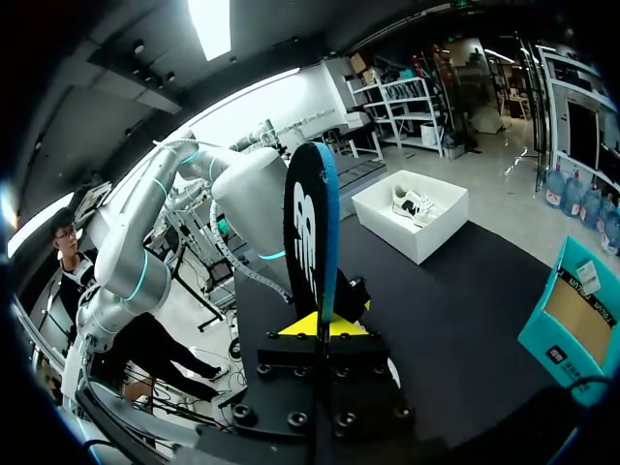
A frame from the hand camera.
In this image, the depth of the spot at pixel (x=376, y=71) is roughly 280.1 centimeters.
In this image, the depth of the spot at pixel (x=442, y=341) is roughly 40.3 centimeters.
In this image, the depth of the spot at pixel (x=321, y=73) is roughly 377.0 centimeters.
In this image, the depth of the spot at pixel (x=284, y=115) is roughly 399.9 centimeters.
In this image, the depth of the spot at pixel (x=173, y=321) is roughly 223.9 centimeters.
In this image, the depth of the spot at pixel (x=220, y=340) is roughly 169.8 centimeters.
